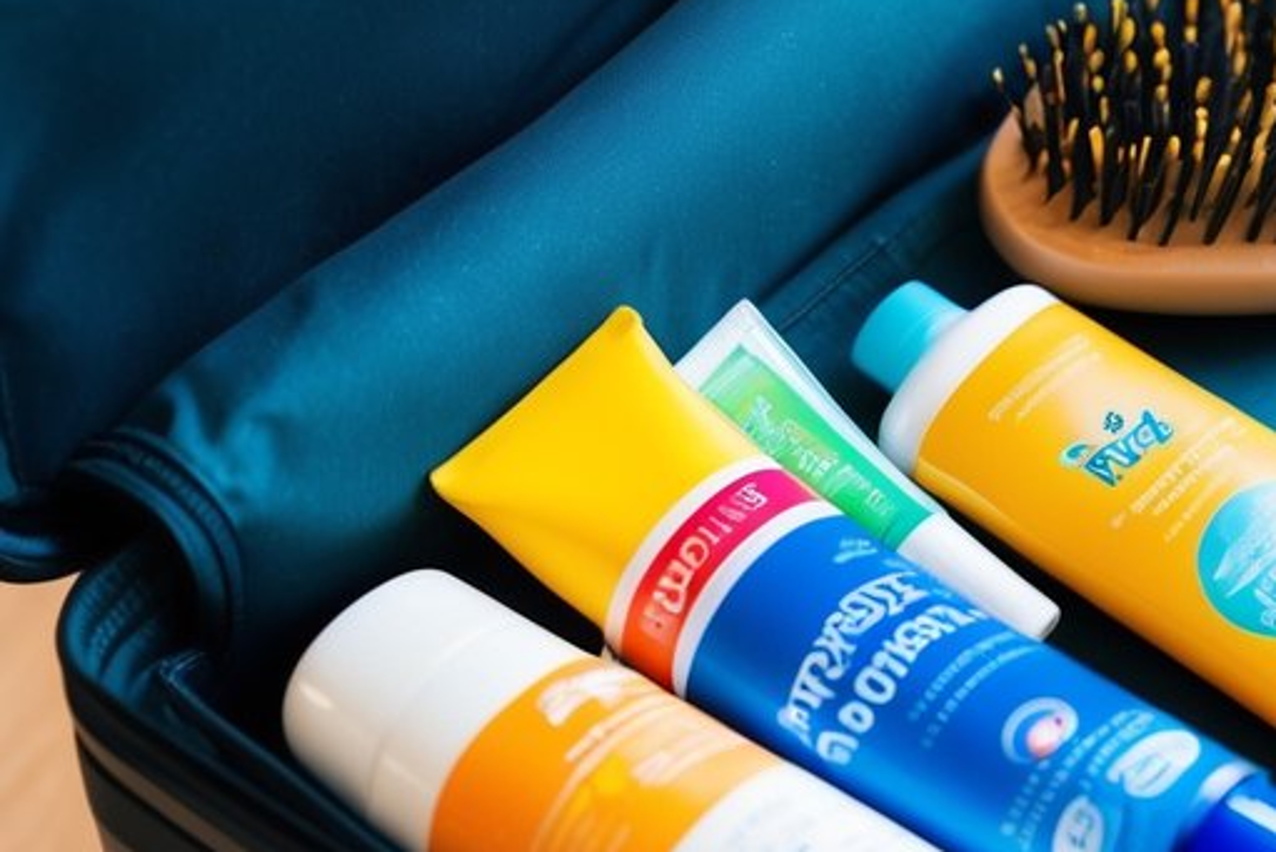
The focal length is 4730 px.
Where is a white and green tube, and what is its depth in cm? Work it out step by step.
Position in the image: (847, 465)
Edges: (705, 338), (1045, 635)
Apparent span = √((1045 − 705)² + (635 − 338)²) = 451 px
Real span ≈ 9.3 cm
Distance = focal length × real span ÷ apparent span = 4730 × 9.3 ÷ 451 = 97.5 cm
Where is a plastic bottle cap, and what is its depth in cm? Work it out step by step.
Position in the image: (408, 690)
Edges: (320, 778), (495, 600)
Apparent span = √((495 − 320)² + (778 − 600)²) = 250 px
Real span ≈ 4.7 cm
Distance = focal length × real span ÷ apparent span = 4730 × 4.7 ÷ 250 = 88.9 cm
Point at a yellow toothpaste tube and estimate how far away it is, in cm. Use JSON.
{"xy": [1222, 538], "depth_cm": 94.4}
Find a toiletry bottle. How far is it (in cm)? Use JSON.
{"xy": [877, 665], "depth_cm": 89.4}
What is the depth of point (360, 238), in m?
0.99
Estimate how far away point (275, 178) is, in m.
0.96
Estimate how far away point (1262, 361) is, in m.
1.02
